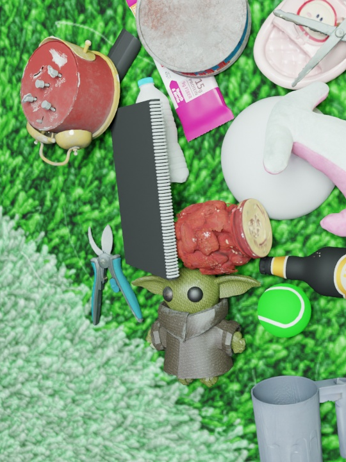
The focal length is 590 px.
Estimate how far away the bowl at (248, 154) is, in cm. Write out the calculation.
Endpoints: (242, 111), (302, 216)
Physical size: about 14.4 cm
Apparent size = sqrt((302 - 242)^2 + (216 - 111)^2) = 121 px
Depth = focal length * physical size / apparent size = 590 * 14.4 / 121 = 70.2 cm
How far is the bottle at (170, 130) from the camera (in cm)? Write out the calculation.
Endpoints: (142, 78), (186, 180)
Physical size: about 14.1 cm
Apparent size = sqrt((186 - 142)^2 + (180 - 78)^2) = 111 px
Depth = focal length * physical size / apparent size = 590 * 14.1 / 111 = 74.9 cm
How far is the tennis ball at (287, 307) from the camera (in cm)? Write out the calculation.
Endpoints: (257, 310), (311, 310)
Physical size: about 6.6 cm
Apparent size = 311 - 257 = 54 px
Depth = focal length * physical size / apparent size = 590 * 6.6 / 54 = 72.1 cm
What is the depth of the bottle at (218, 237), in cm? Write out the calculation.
Endpoints: (175, 236), (272, 236)
Physical size: about 11.7 cm
Apparent size = 272 - 175 = 97 px
Depth = focal length * physical size / apparent size = 590 * 11.7 / 97 = 71.2 cm
